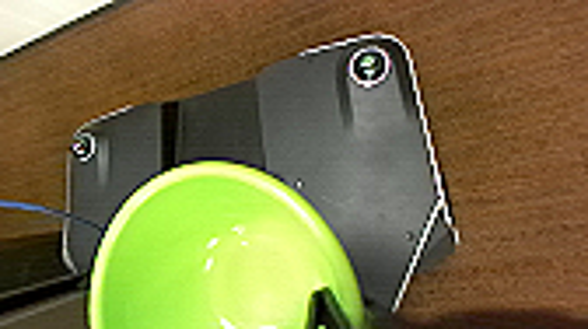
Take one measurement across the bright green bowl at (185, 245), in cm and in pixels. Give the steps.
Real span ≈ 10.9 cm
Opposite edges: (99, 245), (341, 245)
Span in the image = 341 - 99 = 242 px
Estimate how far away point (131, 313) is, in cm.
14.8
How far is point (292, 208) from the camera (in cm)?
13.5
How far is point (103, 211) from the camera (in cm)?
57.2
